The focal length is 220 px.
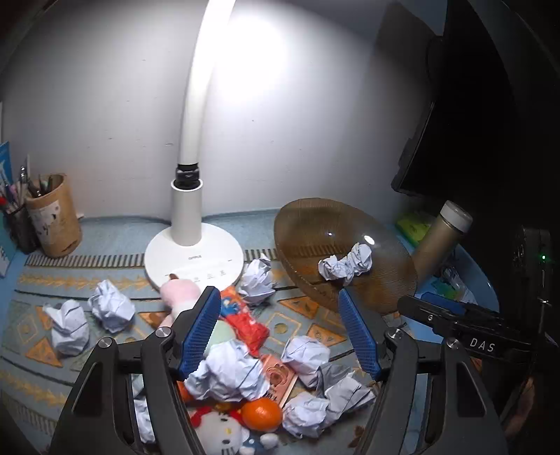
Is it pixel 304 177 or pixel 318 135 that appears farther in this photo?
pixel 304 177

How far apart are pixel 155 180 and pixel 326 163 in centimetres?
31.9

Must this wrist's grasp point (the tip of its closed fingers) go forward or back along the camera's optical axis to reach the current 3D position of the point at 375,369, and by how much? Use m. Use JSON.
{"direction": "back", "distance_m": 0.069}

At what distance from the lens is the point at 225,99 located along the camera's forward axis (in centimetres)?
27.1

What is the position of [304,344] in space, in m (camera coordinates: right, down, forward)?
(0.031, 0.131, 0.228)

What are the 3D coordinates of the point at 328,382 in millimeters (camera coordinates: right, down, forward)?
(56, 165, 192)

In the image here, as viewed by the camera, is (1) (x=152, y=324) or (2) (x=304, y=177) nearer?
(1) (x=152, y=324)

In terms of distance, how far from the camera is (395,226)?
0.604 m

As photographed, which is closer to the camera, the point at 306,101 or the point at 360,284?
the point at 306,101

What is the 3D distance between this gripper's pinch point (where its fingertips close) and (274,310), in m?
0.179

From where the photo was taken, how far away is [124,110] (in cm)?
22.1

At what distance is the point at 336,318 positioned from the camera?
0.998 ft

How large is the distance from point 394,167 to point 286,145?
0.977ft

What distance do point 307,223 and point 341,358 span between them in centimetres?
26.7

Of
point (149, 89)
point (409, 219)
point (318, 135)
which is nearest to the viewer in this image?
point (149, 89)

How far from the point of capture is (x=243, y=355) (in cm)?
16.7

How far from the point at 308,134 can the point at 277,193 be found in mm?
128

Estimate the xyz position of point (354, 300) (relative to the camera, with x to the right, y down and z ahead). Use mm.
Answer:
(38, 34, 99)

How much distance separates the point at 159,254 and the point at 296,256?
9.26 inches

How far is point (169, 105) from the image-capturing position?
24.6 centimetres

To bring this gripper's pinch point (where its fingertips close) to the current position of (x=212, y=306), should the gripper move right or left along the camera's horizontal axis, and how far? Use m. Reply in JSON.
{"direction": "left", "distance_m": 0.033}

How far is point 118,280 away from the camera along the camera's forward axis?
251mm

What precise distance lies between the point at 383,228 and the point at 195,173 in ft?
1.233

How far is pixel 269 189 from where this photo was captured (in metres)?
0.403

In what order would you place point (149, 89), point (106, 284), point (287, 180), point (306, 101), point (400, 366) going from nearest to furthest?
point (400, 366) < point (106, 284) < point (149, 89) < point (306, 101) < point (287, 180)

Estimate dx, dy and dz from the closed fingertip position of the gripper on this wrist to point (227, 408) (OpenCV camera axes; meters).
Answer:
(-0.049, 0.139, 0.026)

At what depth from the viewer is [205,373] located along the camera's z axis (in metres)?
0.149
